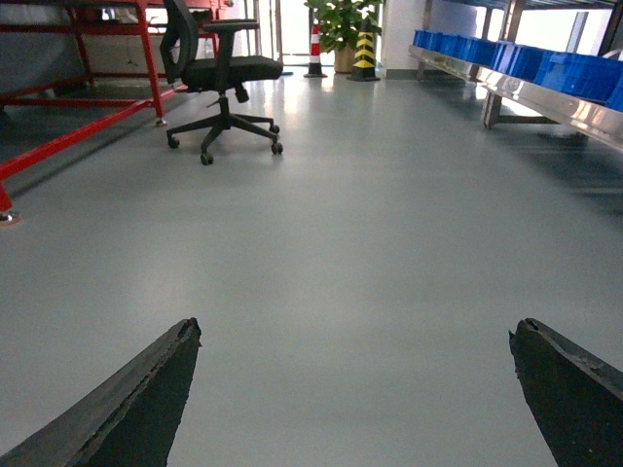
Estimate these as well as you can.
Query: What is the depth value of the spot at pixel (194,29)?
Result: 182.6 cm.
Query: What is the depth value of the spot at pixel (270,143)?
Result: 225.9 cm.
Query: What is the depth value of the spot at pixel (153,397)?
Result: 8.0 cm.
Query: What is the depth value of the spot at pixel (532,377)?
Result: 9.0 cm.
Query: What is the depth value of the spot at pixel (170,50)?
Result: 193.2 cm.
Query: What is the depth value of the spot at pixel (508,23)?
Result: 224.4 cm.
